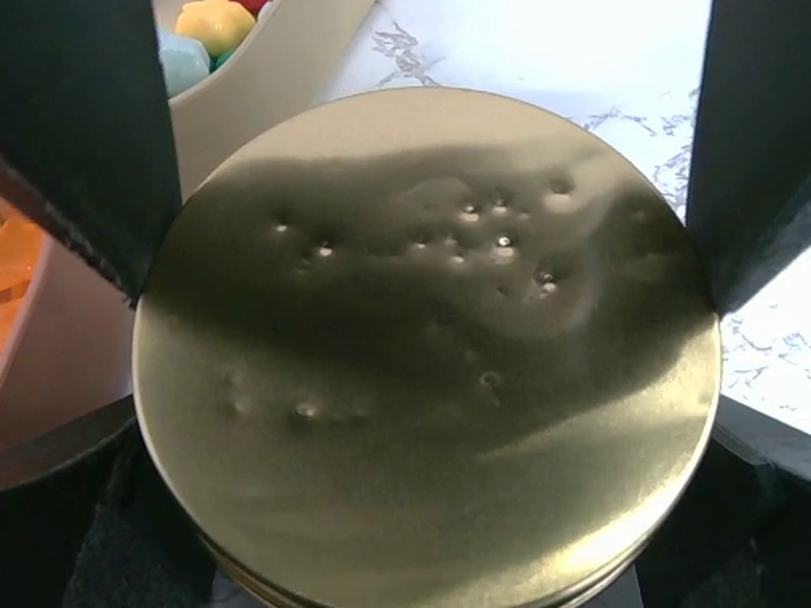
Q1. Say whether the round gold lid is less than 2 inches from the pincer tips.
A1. No

